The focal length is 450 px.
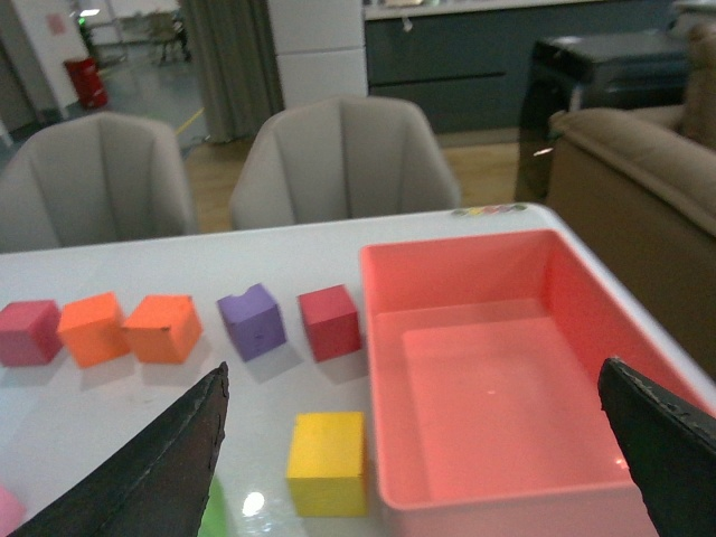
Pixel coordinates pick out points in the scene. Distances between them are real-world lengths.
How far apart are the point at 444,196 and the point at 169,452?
2.811ft

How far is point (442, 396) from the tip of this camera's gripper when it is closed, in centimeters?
38.5

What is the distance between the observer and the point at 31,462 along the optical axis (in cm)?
43.4

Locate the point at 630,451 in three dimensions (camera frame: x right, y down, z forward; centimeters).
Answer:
(5.5, 3.6, 8.9)

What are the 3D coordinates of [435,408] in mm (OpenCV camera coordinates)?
(78, 137, 451)

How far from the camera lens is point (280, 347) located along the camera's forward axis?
54.6cm

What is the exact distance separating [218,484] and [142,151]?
2.521 ft

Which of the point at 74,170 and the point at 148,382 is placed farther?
the point at 74,170

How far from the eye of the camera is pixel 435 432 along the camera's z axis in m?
0.428

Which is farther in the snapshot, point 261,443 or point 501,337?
point 501,337

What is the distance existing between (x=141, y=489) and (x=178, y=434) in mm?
11

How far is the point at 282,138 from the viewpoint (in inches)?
37.02

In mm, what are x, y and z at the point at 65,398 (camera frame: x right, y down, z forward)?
(-333, 142, 501)

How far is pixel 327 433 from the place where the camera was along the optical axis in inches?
14.45

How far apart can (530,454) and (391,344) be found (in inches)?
7.56

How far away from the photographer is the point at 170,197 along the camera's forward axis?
0.910 m

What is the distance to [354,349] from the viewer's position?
0.528m

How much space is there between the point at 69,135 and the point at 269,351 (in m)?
0.749

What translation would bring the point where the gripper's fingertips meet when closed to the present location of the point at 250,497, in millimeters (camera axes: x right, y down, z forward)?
(-104, 175, 291)

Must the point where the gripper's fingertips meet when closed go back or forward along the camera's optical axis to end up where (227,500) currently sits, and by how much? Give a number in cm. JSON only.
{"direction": "forward", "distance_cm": 28.8}

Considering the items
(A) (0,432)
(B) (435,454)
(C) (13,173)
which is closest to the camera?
(B) (435,454)

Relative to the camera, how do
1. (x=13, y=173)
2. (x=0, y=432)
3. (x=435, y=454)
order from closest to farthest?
1. (x=435, y=454)
2. (x=0, y=432)
3. (x=13, y=173)

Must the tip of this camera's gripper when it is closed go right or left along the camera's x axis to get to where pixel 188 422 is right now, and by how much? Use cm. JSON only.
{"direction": "left", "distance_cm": 3.9}

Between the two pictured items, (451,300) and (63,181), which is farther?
(63,181)

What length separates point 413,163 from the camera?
0.923m

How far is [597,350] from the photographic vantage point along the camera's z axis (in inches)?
18.21
